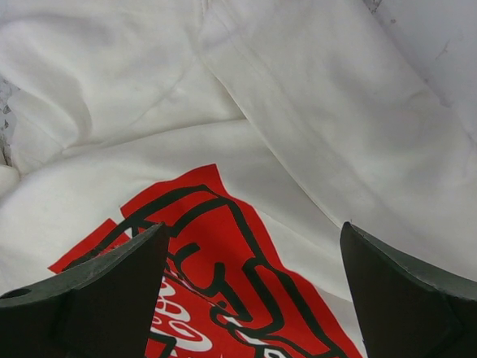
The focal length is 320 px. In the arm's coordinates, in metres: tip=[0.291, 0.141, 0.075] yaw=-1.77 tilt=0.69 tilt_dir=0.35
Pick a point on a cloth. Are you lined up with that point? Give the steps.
Cloth: pixel (253, 122)
Where the gripper would land if lowered vertically: (288, 198)
Gap right in the image: about -0.026 m
Gap up in the image: about 0.045 m
Image right, in the arm's axes = (cos(yaw), sin(yaw)) = (cos(-1.77), sin(-1.77)) = (-0.198, -0.980)
Image up, in the arm's axes = (-sin(yaw), cos(yaw)) = (0.980, -0.198)
Move = gap right * image right + gap up * image up = -0.026 * (-0.198, -0.980) + 0.045 * (0.980, -0.198) = (0.049, 0.017) m
Goal = tip + move = (0.291, 0.141) + (0.049, 0.017) = (0.340, 0.158) m
Distance to move = sqrt(0.049^2 + 0.017^2) = 0.052 m
Lined up (within 0.02 m)? 0.052 >= 0.02, so no
